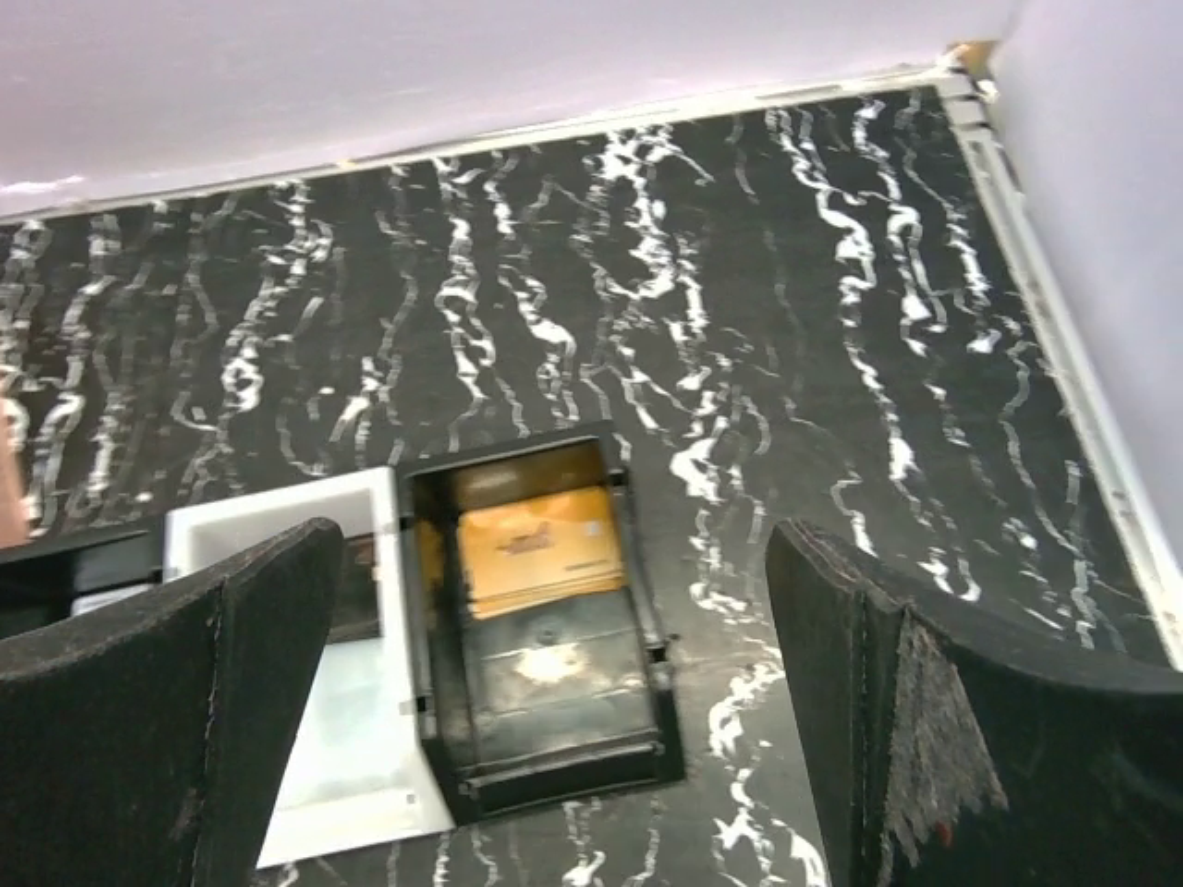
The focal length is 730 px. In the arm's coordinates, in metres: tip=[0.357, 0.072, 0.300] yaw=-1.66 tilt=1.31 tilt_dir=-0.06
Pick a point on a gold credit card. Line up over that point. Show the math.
Gold credit card: at (544, 546)
Where the gripper would land: (631, 690)
Offset right in the image ~ -0.048 m
Offset up in the image ~ 0.082 m
Image right, in the arm's axes = (cos(yaw), sin(yaw)) = (cos(-1.66), sin(-1.66)) = (-0.089, -0.996)
Image up, in the arm's axes = (-sin(yaw), cos(yaw)) = (0.996, -0.089)
Move = offset right * image right + offset up * image up = -0.048 * (-0.089, -0.996) + 0.082 * (0.996, -0.089) = (0.086, 0.041) m
New position = tip + move = (0.357, 0.072) + (0.086, 0.041) = (0.443, 0.113) m
Distance to move = sqrt(0.086**2 + 0.041**2) = 0.095 m
Lined up before the move (within 0.02 m)? 0.095 >= 0.02, so no
